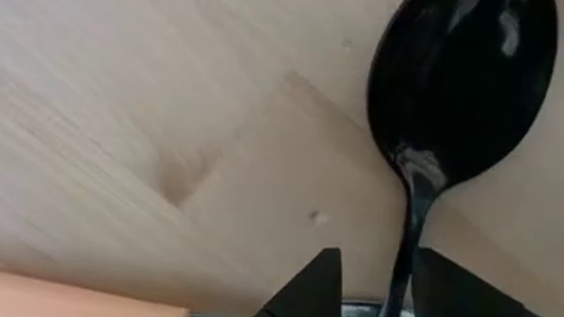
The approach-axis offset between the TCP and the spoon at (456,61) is 1.3 centimeters.
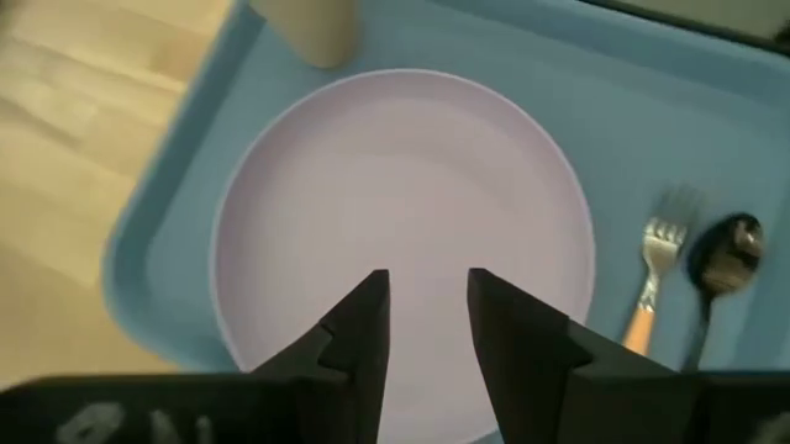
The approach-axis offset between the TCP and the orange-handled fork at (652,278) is 13.9 centimeters.
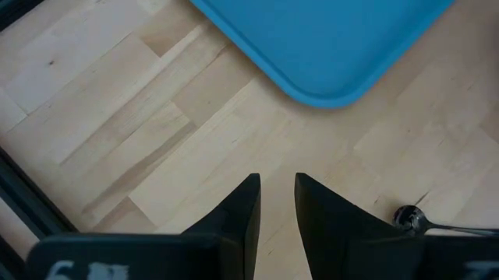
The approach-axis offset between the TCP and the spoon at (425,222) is 12.9 centimeters.
